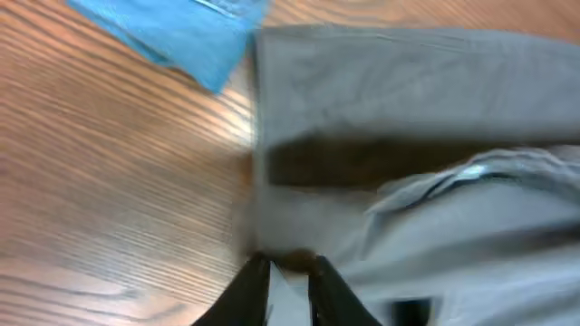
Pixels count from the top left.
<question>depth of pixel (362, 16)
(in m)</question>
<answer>Pixel (362, 16) sits about 0.228 meters away.</answer>
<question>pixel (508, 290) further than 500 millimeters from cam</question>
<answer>No</answer>
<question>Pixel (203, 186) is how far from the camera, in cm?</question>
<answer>21.6 centimeters.</answer>
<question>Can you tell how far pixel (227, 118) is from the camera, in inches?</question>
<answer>8.4 inches.</answer>
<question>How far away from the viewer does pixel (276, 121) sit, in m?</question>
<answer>Around 0.218 meters.</answer>
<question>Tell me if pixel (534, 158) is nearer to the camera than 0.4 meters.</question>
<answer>Yes</answer>
